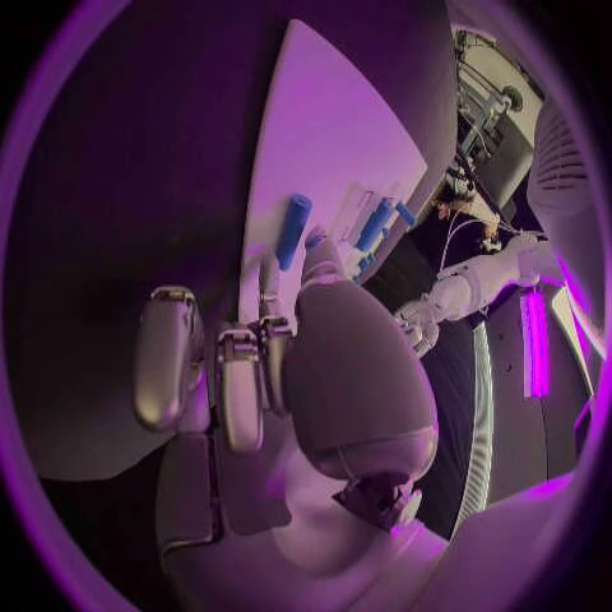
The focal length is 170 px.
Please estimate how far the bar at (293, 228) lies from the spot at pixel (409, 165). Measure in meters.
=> The distance of the bar at (293, 228) from the spot at pixel (409, 165) is about 0.233 m.
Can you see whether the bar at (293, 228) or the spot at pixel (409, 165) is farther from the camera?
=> Between the bar at (293, 228) and the spot at pixel (409, 165), the one lying at greater depth is the spot at pixel (409, 165).
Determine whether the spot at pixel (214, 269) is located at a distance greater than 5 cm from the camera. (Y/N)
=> Y
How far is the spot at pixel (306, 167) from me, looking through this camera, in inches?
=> The z-distance from the camera to the spot at pixel (306, 167) is 3.9 in.
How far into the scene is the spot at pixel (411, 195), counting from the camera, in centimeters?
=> The camera sees the spot at pixel (411, 195) at a depth of 30.7 cm.
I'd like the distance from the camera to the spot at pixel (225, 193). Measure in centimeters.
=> Measured from the camera, the spot at pixel (225, 193) is 7.8 cm away.
